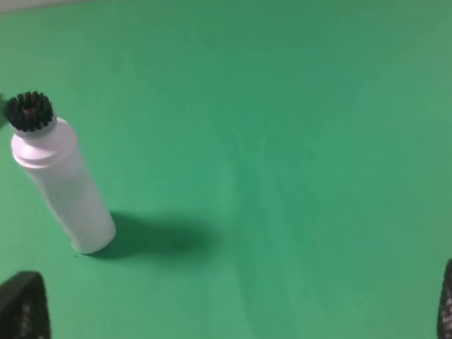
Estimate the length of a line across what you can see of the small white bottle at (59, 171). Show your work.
True size ≈ 3.3 cm
Edge pixels: (37, 186), (81, 157)
Size in pixels = √((81 - 37)² + (186 - 157)²) = 53 px
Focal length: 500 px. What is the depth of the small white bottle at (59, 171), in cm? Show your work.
Depth = focal length · true size / size in pixels = 500 · 3.3 / 53 = 31.1 cm
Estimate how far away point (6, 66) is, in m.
0.59
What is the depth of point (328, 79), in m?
0.52
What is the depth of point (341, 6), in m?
0.60
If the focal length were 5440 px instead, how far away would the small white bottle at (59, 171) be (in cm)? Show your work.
Depth = focal length · true size / size in pixels = 5440 · 3.3 / 53 = 338.7 cm
